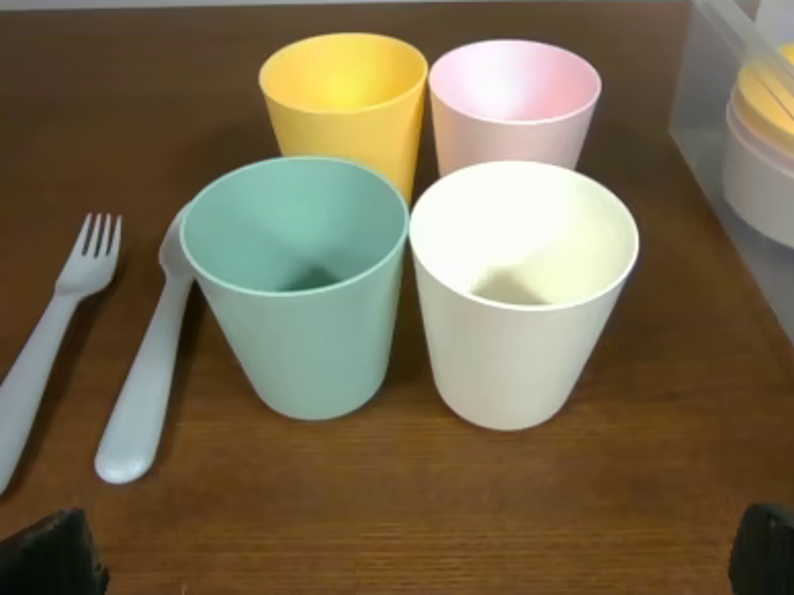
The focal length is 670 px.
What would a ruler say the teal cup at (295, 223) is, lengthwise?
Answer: about 99 mm
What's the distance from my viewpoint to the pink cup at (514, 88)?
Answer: about 332 mm
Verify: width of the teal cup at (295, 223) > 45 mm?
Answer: yes
